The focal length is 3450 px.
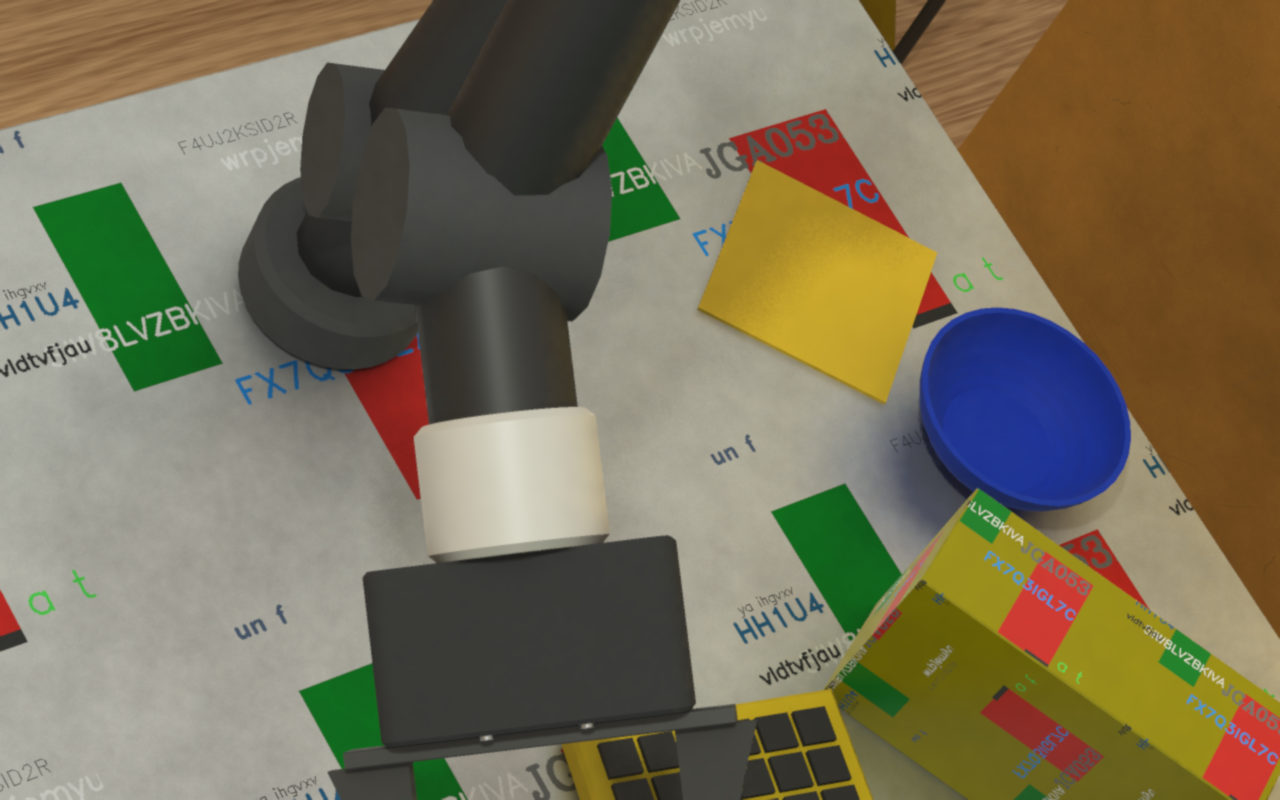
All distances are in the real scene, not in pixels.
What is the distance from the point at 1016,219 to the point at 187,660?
36.14 inches

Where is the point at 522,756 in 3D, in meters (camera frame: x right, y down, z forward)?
(-0.050, 0.151, 1.458)

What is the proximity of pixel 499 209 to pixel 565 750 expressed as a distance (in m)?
0.38

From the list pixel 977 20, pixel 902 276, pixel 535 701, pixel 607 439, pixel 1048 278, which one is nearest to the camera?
pixel 535 701

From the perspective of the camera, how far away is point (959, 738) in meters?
1.50

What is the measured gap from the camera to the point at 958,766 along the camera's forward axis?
4.968 feet

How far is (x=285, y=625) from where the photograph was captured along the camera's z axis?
145.0 centimetres

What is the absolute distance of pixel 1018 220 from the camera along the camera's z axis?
220.4cm

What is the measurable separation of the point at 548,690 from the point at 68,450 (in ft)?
1.25

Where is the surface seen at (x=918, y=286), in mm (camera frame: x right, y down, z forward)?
(135, -55, 1671)

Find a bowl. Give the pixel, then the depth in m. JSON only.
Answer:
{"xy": [1023, 410], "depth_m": 1.652}

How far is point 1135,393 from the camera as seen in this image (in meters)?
2.16

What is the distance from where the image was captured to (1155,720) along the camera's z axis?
144.8 cm

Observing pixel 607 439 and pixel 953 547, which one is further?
pixel 607 439

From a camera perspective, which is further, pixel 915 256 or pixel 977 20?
pixel 977 20

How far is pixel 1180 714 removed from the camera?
145.5 cm

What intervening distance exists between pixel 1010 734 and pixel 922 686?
4.3cm

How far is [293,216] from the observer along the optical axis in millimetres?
1518
